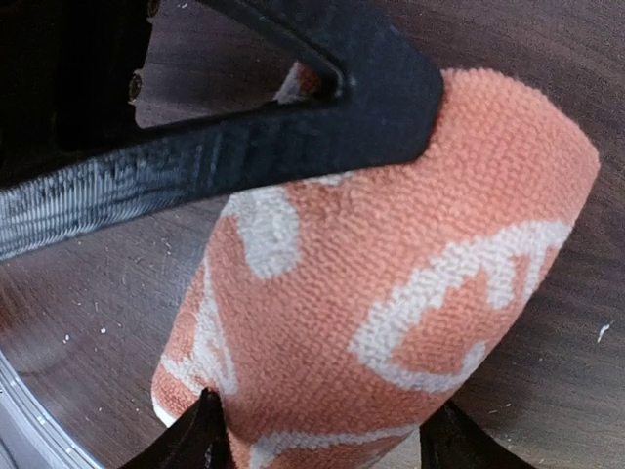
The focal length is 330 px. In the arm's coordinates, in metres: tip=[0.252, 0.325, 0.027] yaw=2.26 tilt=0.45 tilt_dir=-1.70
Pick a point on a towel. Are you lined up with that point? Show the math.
Towel: pixel (350, 295)
Spot straight below the gripper: (322, 410)
Gap right in the image ≈ 0.013 m
Gap up in the image ≈ 0.046 m
Image right, in the arm's axes = (cos(yaw), sin(yaw)) = (cos(2.26), sin(2.26)) = (-0.636, 0.772)
Image up, in the arm's axes = (-sin(yaw), cos(yaw)) = (-0.772, -0.636)
Move = gap right · image right + gap up · image up = 0.013 · (-0.636, 0.772) + 0.046 · (-0.772, -0.636) = (-0.044, -0.019) m
New position = tip + move = (0.252, 0.325) + (-0.044, -0.019) = (0.208, 0.306) m
Length of the move = √((-0.044)² + (-0.019)²) = 0.048 m
Lined up (within 0.02 m)? 0.048 ≥ 0.02, so no
